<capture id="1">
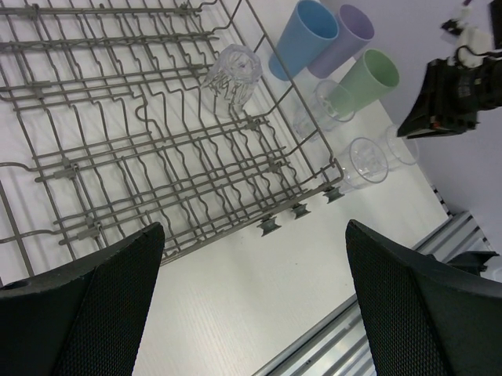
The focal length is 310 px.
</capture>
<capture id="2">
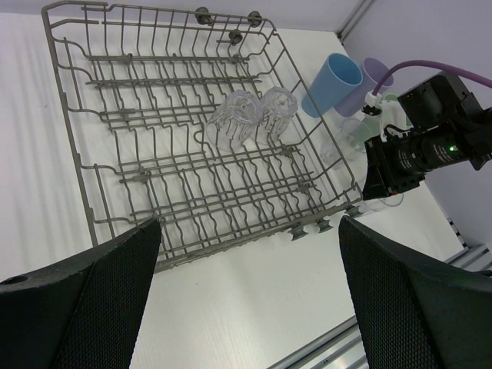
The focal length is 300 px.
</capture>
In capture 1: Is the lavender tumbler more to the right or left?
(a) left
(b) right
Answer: (b)
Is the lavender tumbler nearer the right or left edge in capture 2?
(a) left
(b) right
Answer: (b)
